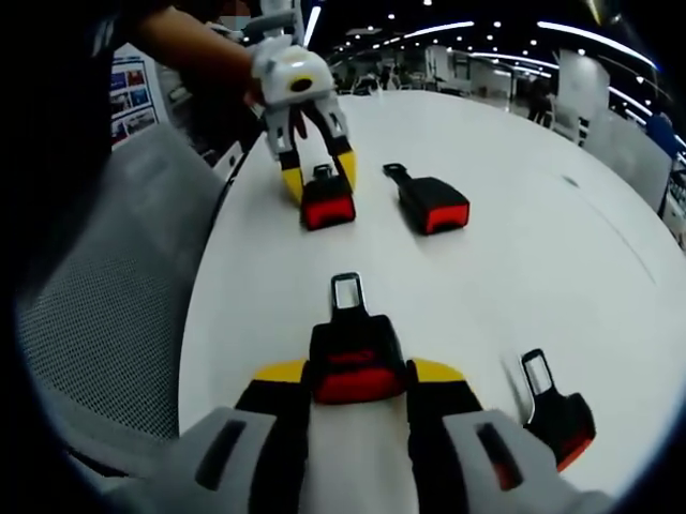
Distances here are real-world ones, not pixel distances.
[INFO] est. distance the point at (176, 231) to the point at (194, 357): 17.1 centimeters
[INFO] est. distance the point at (464, 284) to the point at (398, 95): 130.2 centimeters
[INFO] est. distance the point at (367, 124) to the point at (507, 99): 596.2 centimeters
[INFO] the point at (176, 231)-to-point at (507, 99) depth gap: 315.5 centimeters
[INFO] depth reading for the point at (367, 124): 51.4 centimeters
[INFO] the point at (398, 95) depth (from camera): 101.0 centimeters
[INFO] the point at (194, 357) distance to camera: 14.1 centimeters
[INFO] camera depth of the point at (464, 284): 15.8 centimeters
